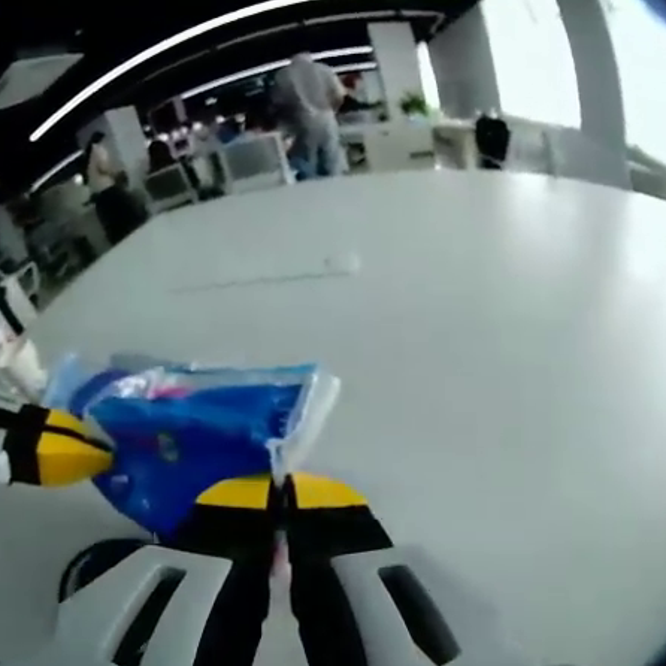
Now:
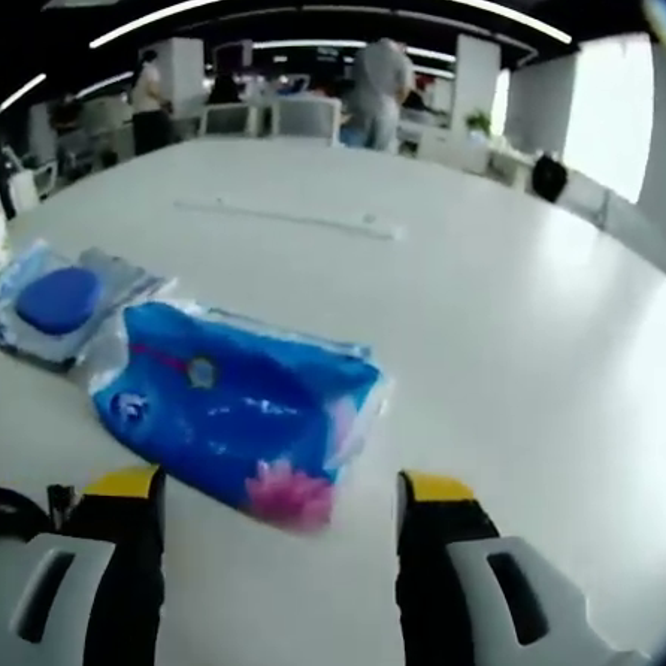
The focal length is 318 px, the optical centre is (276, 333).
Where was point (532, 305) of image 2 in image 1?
[480, 288]
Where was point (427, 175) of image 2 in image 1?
[374, 189]
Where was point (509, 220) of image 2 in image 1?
[454, 208]
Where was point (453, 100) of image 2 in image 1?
[383, 89]
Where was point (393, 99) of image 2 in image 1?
[328, 111]
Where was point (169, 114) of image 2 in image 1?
[125, 186]
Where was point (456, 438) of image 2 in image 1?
[424, 417]
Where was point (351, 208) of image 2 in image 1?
[314, 253]
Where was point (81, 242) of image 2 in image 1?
[105, 346]
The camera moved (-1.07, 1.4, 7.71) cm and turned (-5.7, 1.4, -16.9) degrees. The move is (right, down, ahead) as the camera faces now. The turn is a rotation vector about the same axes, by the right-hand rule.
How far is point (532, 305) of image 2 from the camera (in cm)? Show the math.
Same point in image 1: (480, 288)
Lens distortion: too large to triangulate
Depth by eye: about 22.8 cm
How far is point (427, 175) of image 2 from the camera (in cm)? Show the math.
Same point in image 1: (374, 189)
Lens distortion: too large to triangulate
Depth by eye: about 55.6 cm
